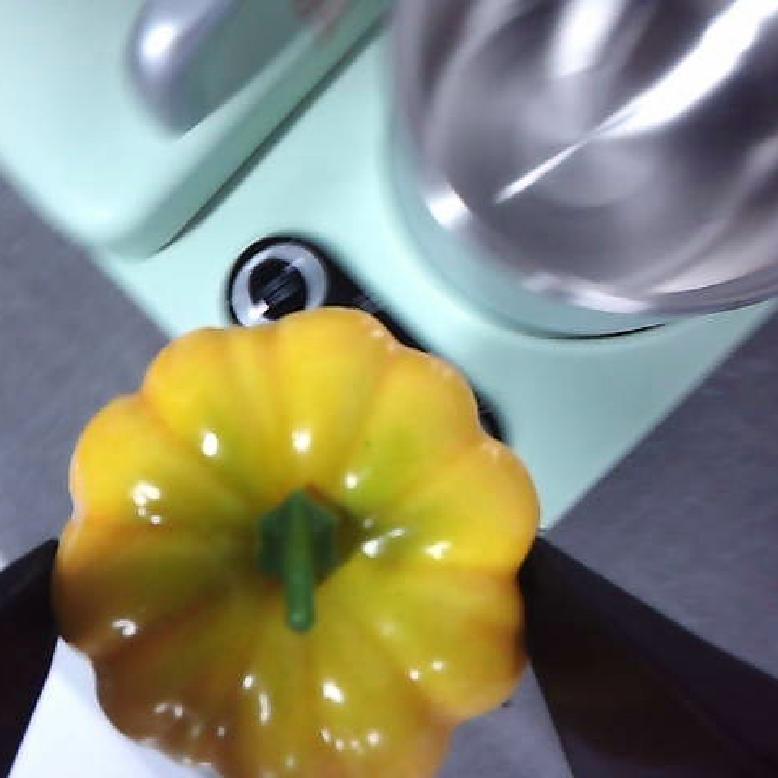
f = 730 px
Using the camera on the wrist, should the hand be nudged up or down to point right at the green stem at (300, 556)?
up

